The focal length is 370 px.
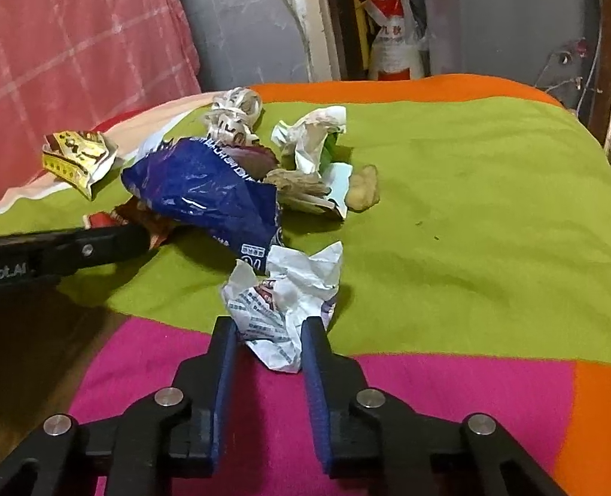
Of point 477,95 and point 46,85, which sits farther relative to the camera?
point 46,85

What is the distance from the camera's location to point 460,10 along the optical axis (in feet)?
2.613

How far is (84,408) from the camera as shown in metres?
0.114

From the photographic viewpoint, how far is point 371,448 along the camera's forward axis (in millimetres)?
69

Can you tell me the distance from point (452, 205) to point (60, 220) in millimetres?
245

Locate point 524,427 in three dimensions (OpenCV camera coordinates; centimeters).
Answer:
(6.4, 5.1, 8.2)

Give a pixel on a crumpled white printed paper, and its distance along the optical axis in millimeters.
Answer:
[285, 300], 129 millimeters

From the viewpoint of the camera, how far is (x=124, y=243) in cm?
16.1

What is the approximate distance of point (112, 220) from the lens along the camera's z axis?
0.171m

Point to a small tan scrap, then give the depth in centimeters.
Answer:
[366,187], 19.0 centimeters

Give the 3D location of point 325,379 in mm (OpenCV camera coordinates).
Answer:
(6, 34, 90)

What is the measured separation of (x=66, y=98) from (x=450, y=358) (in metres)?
0.455

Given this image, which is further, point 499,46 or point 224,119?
point 499,46

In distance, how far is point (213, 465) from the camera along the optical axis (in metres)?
0.064

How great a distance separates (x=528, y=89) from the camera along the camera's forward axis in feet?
0.783

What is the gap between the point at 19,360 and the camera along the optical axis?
130 mm

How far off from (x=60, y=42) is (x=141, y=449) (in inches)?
17.97

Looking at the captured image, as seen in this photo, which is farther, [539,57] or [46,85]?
[539,57]

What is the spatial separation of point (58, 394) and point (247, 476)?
8.9cm
